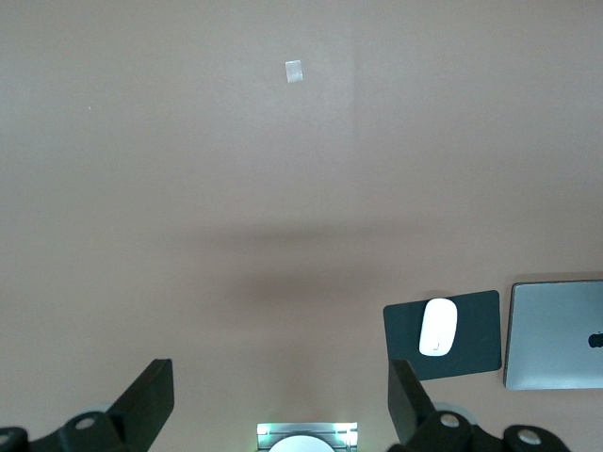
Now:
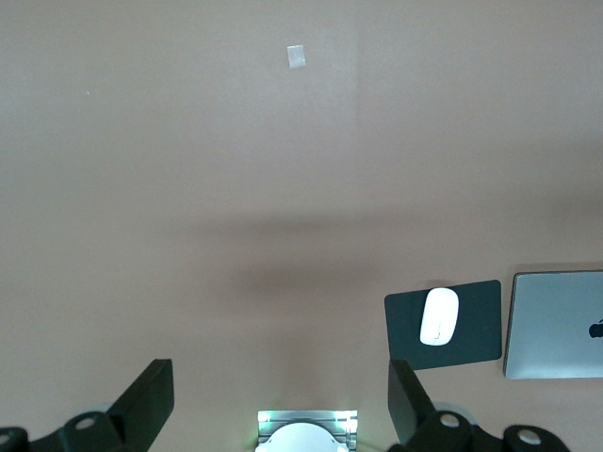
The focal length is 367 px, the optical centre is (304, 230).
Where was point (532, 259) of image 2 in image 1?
[530, 269]
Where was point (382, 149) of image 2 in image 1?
[379, 161]
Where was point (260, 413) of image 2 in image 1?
[259, 426]
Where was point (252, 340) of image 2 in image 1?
[251, 351]
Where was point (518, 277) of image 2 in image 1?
[516, 287]
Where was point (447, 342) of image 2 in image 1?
[446, 353]
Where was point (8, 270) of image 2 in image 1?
[9, 283]
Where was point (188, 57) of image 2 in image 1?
[188, 73]
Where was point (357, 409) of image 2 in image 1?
[357, 421]
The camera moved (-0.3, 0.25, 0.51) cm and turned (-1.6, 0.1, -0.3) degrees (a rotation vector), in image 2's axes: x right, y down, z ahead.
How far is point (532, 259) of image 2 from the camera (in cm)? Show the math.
Same point in image 1: (530, 269)
Lens distortion: small
Corrected for the turn = (530, 269) rotated by (1.6, -0.1, 0.3) degrees = (528, 260)
Parallax in x = 528 - 532 = -4 px, too small to triangulate
Depth by eye ~ 63.0 cm
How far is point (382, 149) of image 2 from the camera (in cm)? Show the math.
Same point in image 1: (379, 161)
Lens distortion: small
Corrected for the turn = (379, 161) rotated by (1.6, -0.1, 0.3) degrees = (379, 151)
Parallax in x = 379 - 382 = -3 px, too small to triangulate
Depth by eye ~ 58.3 cm
